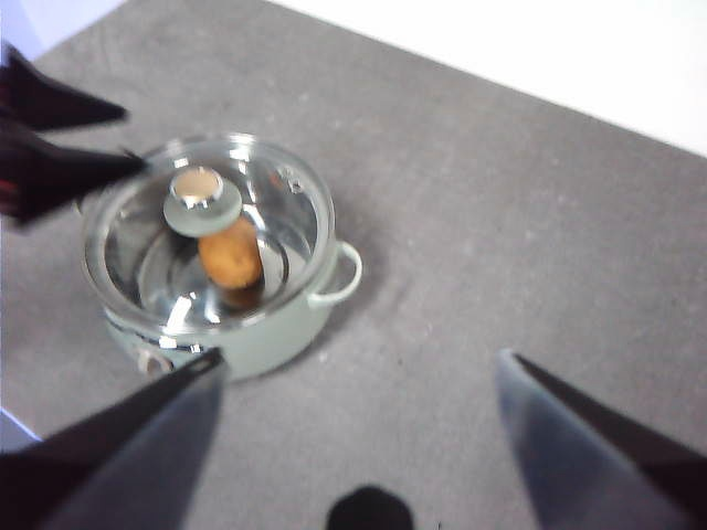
How far must the end effector move forward until its tips are level with the potato at pixel x=229, y=253?

36.1 centimetres

sideways offset the potato at pixel x=229, y=253 vs gripper

left 13.4 centimetres

